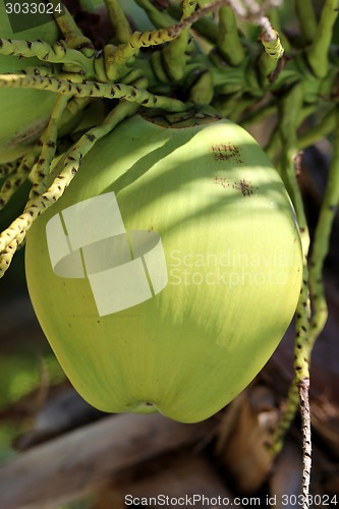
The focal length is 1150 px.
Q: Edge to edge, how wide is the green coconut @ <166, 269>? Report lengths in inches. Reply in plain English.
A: Width-wise, the green coconut @ <166, 269> comes in at 8.0 in.
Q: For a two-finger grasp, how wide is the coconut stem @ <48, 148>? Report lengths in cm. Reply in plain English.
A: In reality, the coconut stem @ <48, 148> is 1.0 cm wide.
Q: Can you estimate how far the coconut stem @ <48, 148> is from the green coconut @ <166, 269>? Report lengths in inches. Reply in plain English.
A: From the green coconut @ <166, 269> to the coconut stem @ <48, 148> it is 5.1 in.
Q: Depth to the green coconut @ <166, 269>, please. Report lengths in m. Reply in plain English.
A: The camera sees the green coconut @ <166, 269> at a depth of 0.829 m.
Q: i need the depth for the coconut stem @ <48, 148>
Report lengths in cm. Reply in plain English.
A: Seen from the camera, the coconut stem @ <48, 148> lies at a depth of 86.1 cm.
